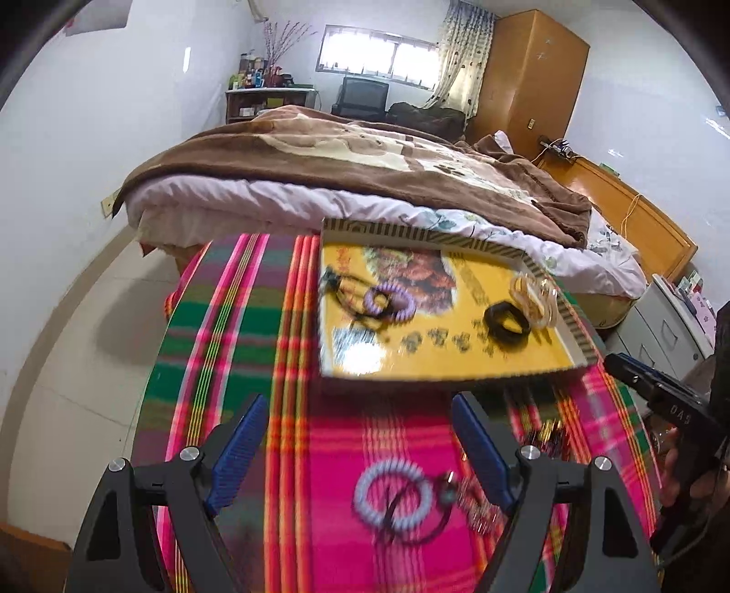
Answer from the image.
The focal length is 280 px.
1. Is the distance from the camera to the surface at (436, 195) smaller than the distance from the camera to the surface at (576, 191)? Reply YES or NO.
YES.
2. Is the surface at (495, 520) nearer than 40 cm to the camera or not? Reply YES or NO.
YES.
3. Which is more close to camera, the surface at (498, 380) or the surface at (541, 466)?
surface at (541, 466)
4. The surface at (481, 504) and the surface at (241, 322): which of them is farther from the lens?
surface at (241, 322)
